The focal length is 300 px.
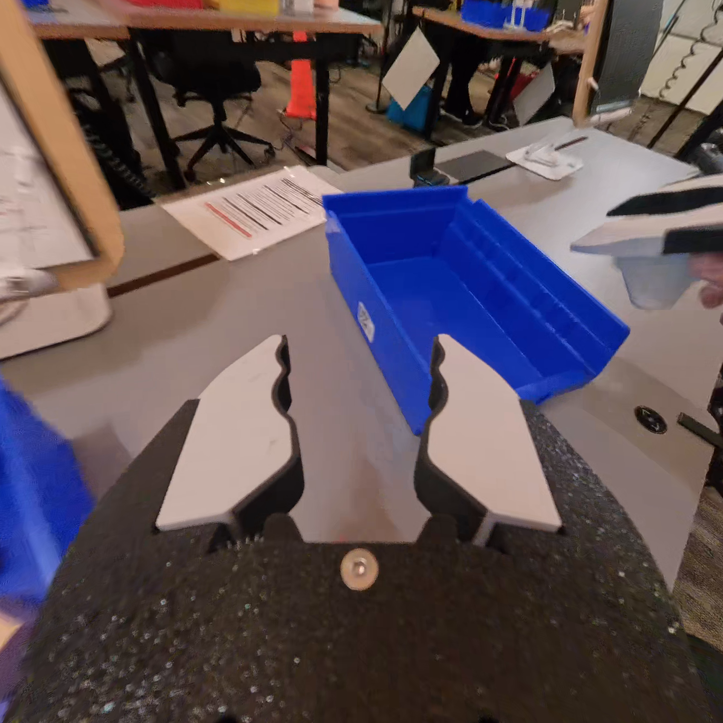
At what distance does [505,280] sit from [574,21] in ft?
16.272

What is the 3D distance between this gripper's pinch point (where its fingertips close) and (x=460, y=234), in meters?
0.376

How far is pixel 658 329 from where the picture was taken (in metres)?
0.466

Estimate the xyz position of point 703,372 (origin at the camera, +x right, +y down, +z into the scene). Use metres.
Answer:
(0.474, 0.015, 0.420)

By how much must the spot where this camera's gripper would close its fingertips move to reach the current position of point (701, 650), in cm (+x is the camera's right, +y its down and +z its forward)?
(38.9, 34.2, 20.4)

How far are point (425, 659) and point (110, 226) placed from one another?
335 mm

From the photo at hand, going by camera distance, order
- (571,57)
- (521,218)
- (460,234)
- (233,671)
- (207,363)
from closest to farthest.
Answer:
(233,671)
(207,363)
(460,234)
(521,218)
(571,57)

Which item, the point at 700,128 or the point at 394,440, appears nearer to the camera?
the point at 394,440

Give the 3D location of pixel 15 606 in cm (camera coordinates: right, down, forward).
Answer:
(-20.8, 14.7, 18.2)

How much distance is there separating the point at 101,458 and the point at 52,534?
0.420ft

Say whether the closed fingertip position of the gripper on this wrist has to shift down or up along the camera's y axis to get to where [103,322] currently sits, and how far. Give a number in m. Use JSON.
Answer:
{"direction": "up", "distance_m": 0.031}

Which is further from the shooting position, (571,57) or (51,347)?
(571,57)

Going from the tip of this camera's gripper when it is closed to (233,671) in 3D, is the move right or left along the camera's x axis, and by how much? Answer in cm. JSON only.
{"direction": "left", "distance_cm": 1.6}

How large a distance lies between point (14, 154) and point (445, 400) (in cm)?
32.8

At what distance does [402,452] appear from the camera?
0.292 meters

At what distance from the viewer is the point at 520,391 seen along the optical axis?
0.282m

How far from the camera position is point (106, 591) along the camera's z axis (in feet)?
0.164

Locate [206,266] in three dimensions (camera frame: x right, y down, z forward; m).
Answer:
(-0.210, -0.129, 0.411)

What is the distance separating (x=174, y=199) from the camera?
0.490 m

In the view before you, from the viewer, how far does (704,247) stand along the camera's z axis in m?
0.164

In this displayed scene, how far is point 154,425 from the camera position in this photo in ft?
0.913

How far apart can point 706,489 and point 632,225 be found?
5.129ft

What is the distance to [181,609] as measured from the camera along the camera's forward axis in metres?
0.045

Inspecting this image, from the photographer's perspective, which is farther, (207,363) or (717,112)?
(717,112)

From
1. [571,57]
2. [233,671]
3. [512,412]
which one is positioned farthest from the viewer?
[571,57]

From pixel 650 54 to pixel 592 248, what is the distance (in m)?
1.028

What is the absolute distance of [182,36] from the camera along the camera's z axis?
1.159m
